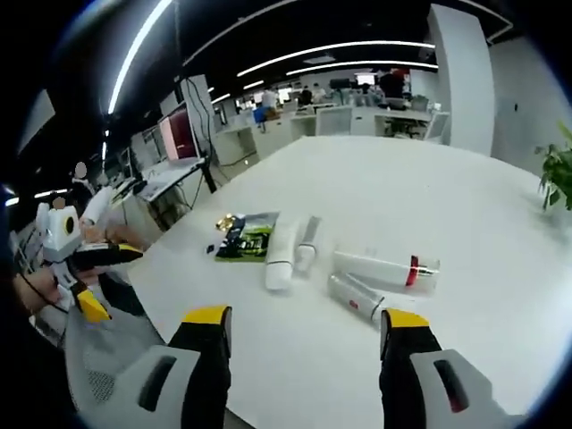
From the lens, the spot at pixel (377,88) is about 322.5cm away.
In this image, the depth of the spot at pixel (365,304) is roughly 21.1cm.
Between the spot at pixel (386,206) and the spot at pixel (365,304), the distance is 27.1cm.
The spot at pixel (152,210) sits 140.9cm from the camera.
